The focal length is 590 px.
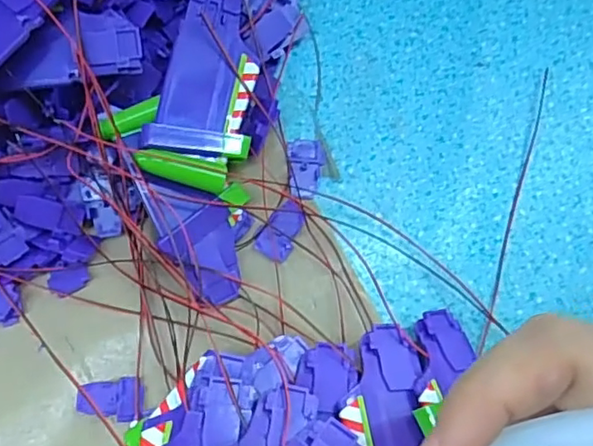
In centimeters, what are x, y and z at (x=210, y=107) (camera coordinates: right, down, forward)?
(-3.7, -5.0, 25.4)

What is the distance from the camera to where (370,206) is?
27.0 centimetres

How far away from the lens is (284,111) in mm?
278

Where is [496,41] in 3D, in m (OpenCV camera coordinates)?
(0.096, -0.087, 0.288)

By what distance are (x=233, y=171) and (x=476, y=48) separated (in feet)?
0.431

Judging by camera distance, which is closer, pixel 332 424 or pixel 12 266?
pixel 332 424

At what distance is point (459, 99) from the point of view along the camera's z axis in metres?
0.281

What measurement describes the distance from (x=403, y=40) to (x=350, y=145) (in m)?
0.060

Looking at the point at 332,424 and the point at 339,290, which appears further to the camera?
the point at 339,290

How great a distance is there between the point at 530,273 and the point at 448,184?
2.10 inches

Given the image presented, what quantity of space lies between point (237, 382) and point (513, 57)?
7.84 inches

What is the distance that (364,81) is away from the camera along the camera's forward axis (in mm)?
283

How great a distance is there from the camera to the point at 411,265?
0.265 meters

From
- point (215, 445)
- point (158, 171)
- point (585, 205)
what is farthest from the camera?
point (585, 205)

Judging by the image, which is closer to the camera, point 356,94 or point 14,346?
point 14,346

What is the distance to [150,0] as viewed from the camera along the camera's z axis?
260 millimetres

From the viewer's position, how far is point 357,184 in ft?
0.893

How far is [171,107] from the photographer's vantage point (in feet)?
0.815

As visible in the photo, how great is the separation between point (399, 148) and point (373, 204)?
3.0cm

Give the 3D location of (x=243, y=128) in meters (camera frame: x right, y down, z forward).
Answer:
(-0.023, -0.042, 0.262)

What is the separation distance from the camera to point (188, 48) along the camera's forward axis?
0.255 metres

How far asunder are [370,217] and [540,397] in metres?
0.144

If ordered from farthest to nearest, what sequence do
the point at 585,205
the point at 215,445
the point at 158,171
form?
the point at 585,205
the point at 158,171
the point at 215,445
